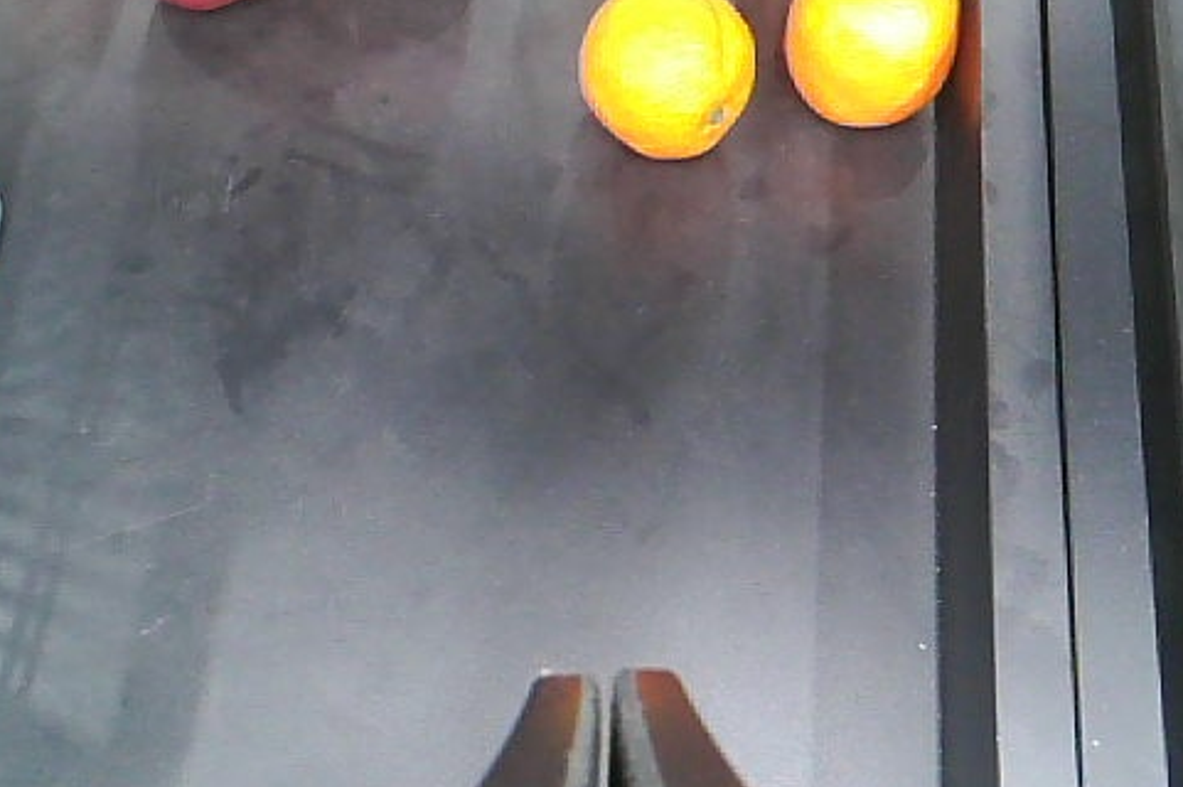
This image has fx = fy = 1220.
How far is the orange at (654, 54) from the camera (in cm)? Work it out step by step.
True size ≈ 7.4 cm
Edge pixels: (598, 9), (736, 120)
Apparent size = sqrt((736 - 598)^2 + (120 - 9)^2) = 177 px
Distance = focal length * true size / apparent size = 1220 * 7.4 / 177 = 51.0 cm
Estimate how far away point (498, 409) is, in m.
0.51
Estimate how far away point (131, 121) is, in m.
0.57
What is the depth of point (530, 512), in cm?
48.7
